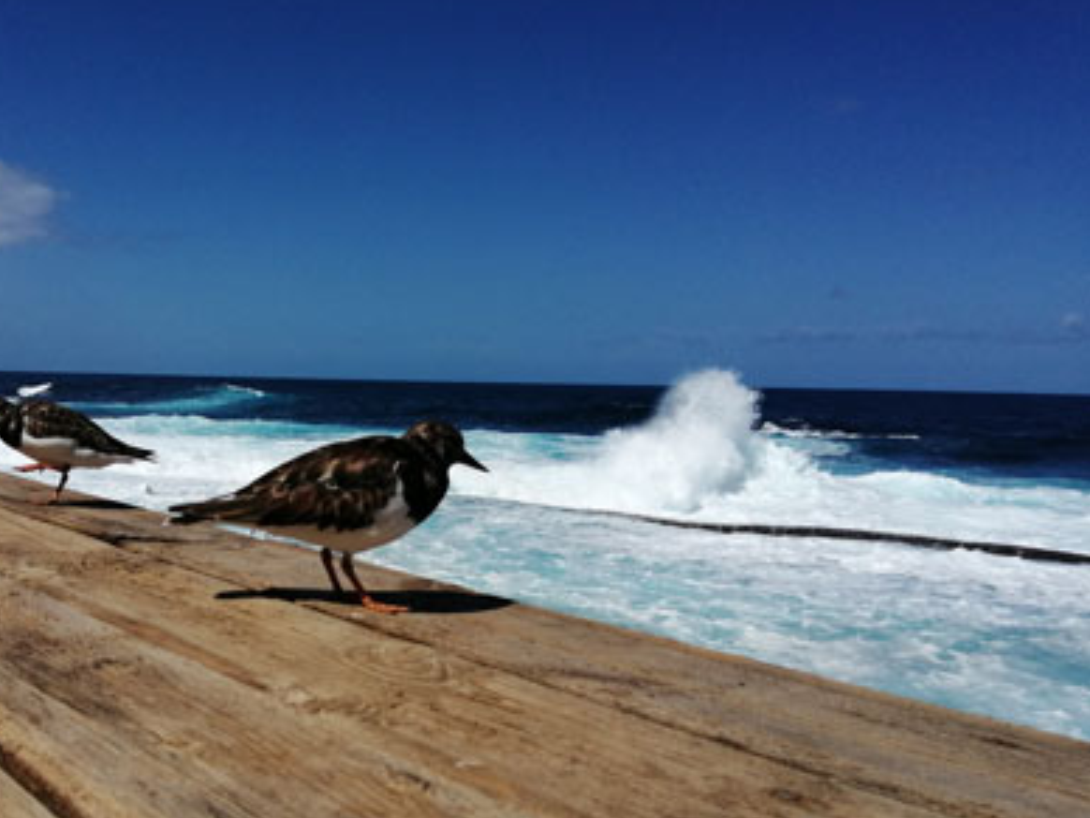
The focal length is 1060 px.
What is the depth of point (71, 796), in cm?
37.3
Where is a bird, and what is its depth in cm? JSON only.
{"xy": [346, 496], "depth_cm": 70.2}
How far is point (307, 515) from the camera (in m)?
0.694
